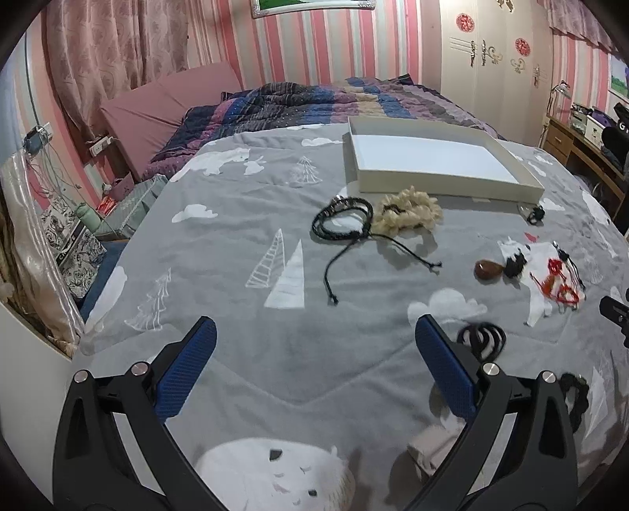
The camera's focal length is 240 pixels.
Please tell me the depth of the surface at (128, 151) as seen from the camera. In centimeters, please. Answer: 101.5cm
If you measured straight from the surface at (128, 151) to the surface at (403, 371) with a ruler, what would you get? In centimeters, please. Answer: 157.9cm
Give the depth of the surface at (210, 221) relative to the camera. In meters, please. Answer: 0.290m
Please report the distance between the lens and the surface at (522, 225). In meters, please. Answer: 0.246m
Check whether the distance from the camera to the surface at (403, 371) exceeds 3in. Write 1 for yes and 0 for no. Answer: 1
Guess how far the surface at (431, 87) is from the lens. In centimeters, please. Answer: 194.0cm
